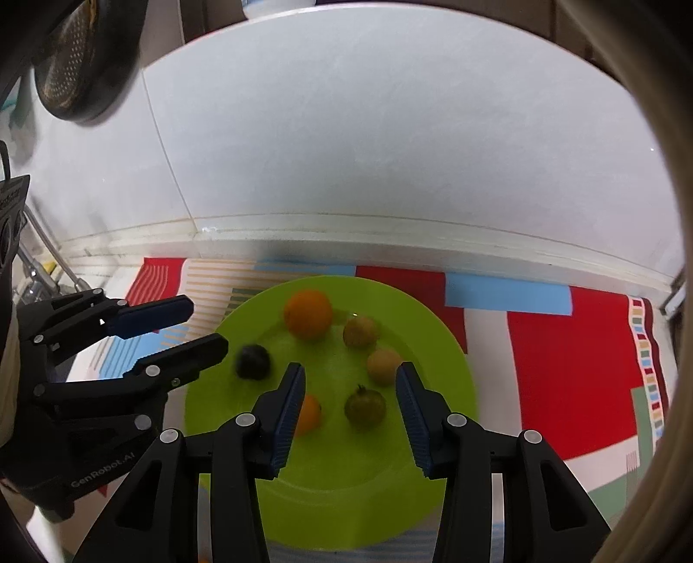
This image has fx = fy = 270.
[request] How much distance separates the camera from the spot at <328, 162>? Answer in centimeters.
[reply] About 19.7 centimeters.
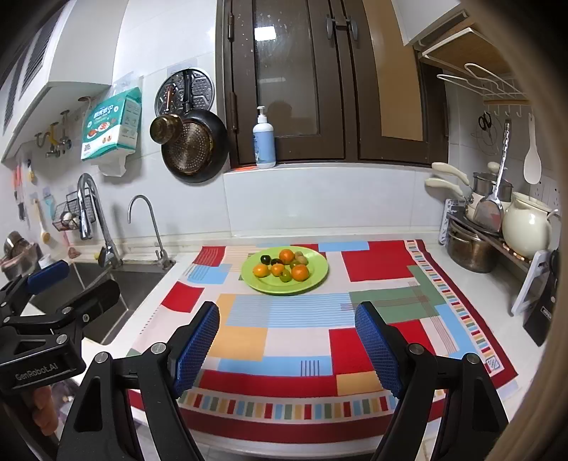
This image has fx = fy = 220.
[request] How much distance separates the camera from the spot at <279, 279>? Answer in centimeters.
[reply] About 52.8 centimeters.
